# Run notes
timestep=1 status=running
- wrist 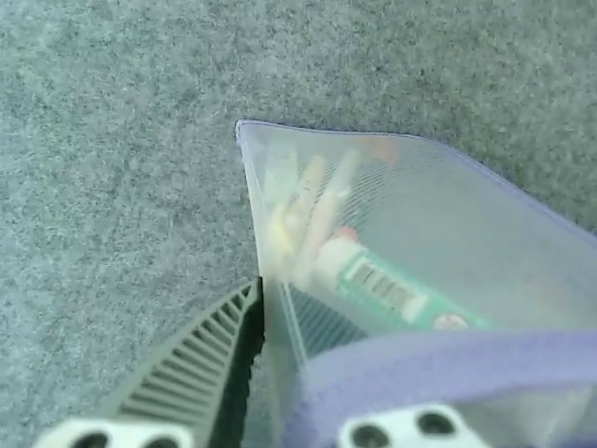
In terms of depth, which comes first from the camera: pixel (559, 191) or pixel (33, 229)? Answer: It's pixel (33, 229).
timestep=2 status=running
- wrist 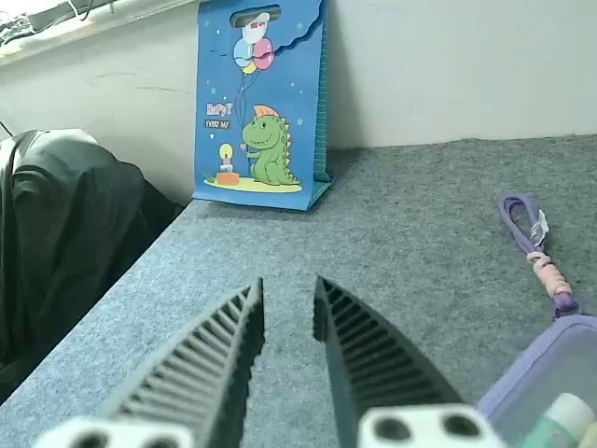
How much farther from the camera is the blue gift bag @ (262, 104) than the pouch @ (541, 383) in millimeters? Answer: 246 millimeters.
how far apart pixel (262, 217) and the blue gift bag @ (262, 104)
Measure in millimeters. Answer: My estimate is 141 millimeters.
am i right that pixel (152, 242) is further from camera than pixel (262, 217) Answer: yes
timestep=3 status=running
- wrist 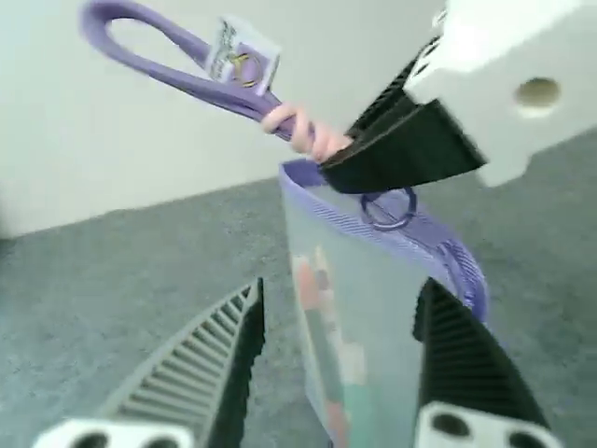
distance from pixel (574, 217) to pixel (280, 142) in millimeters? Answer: Best guess: 376 millimeters.
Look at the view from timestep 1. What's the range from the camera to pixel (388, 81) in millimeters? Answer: Estimated at 266 millimeters.
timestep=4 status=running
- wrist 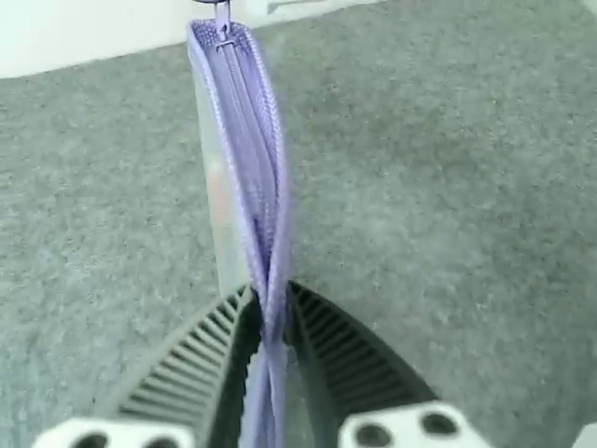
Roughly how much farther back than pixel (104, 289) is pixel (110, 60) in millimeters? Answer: Close to 138 millimeters.
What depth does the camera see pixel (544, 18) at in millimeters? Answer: Roughly 542 millimeters from the viewpoint.
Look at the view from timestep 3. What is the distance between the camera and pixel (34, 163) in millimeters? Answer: Somewhere near 500 millimeters.
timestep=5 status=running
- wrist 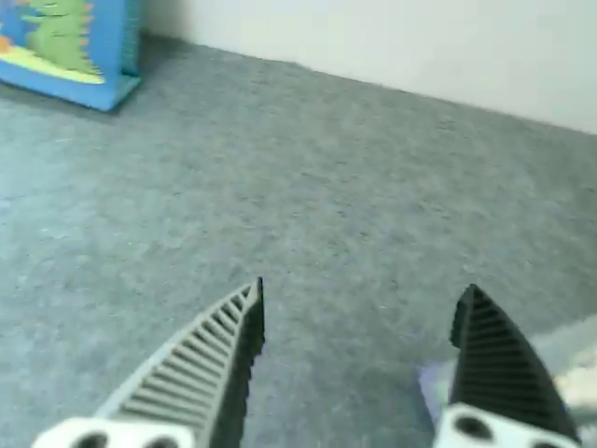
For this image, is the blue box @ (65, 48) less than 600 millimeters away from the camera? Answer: yes
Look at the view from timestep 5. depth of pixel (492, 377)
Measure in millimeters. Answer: Close to 89 millimeters.
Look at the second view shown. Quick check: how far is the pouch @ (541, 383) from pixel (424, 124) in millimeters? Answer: About 348 millimeters apart.
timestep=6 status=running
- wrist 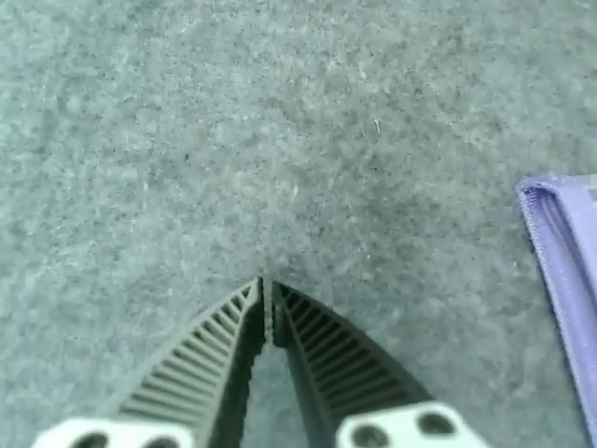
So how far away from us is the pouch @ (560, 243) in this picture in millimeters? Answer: Roughly 163 millimeters.
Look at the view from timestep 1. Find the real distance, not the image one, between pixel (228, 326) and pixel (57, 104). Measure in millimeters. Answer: roughly 193 millimeters
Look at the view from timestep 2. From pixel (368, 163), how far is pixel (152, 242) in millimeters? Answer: About 366 millimeters.
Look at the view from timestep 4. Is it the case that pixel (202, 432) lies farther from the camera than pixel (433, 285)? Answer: no
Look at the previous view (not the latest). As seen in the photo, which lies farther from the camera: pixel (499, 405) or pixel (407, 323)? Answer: It's pixel (407, 323).
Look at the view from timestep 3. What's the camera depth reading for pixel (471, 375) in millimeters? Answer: 87 millimeters from the camera.
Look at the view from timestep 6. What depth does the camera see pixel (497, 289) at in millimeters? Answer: Around 164 millimeters.
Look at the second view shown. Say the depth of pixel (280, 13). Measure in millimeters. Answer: I'd estimate 501 millimeters.
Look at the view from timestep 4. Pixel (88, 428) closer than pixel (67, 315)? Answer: yes
